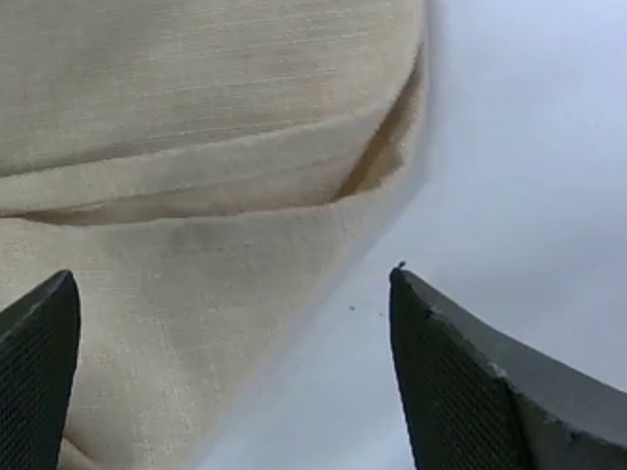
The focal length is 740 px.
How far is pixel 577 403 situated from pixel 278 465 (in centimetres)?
12.3

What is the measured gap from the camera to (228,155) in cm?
18.2

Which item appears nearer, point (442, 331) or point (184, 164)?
point (442, 331)

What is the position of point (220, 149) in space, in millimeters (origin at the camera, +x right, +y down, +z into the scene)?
(-23, -21, 182)

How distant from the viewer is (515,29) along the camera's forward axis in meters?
0.183

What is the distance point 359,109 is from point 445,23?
0.030m

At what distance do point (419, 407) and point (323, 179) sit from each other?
0.236ft

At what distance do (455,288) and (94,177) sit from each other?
0.314ft

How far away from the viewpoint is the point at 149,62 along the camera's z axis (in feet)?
0.587

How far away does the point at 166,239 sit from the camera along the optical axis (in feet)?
0.604

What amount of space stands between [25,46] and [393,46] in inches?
3.63

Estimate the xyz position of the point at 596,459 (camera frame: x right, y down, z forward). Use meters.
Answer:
(0.024, 0.019, 0.068)

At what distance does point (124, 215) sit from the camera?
0.603 ft

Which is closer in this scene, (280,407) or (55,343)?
(55,343)

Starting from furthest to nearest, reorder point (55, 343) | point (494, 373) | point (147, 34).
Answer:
point (147, 34) → point (55, 343) → point (494, 373)

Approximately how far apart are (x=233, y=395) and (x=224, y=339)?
1.5 centimetres

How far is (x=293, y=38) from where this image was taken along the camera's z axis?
18.0 cm

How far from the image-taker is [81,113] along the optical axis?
7.07 inches

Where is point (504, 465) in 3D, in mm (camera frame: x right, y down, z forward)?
(22, 27, 90)

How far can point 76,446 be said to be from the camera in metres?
0.188

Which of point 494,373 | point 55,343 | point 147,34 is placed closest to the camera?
point 494,373

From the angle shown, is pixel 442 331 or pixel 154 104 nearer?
pixel 442 331

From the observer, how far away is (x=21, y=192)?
181 mm
